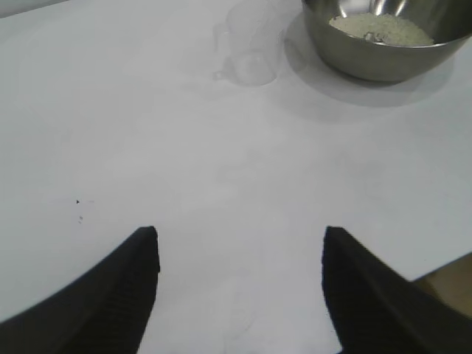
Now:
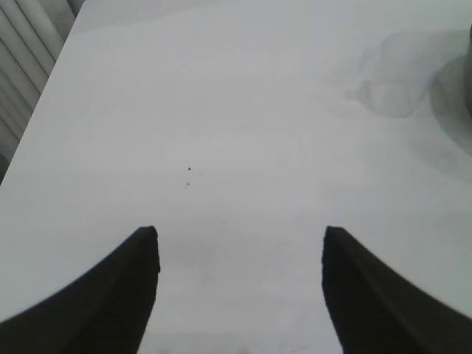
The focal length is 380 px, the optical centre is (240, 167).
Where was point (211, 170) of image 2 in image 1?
[100, 195]
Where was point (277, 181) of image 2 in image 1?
[173, 181]
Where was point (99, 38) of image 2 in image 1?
out of view
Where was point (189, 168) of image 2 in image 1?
[78, 201]
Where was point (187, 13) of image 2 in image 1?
[18, 36]
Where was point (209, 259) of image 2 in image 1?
hidden
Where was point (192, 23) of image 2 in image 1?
[27, 46]
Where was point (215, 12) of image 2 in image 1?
[50, 28]
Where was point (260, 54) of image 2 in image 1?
[114, 60]
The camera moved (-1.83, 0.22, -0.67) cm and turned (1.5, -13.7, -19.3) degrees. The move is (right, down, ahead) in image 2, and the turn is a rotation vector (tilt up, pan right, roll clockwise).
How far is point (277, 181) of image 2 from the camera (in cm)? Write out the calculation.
Match in image 1: (173, 181)
Lens distortion: small
Without the rotation = (173, 181) rotated by (-1.5, 13.7, 19.3) degrees = (260, 183)
Parallax in x = 260 - 277 = -17 px
Pixels from centre = 260 - 240 = 20 px
Depth = (focal length × move right - pixels from centre × move ahead) / parallax = (380 × (-1.83) - 20 × (-0.67)) / (-17) = (-695.4 - (-13.4)) / (-17) = -682 / (-17) = 40.1 cm
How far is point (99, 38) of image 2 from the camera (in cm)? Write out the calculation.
Match in image 1: out of view, so can't triangulate
Depth by eye ≈ 54.4 cm
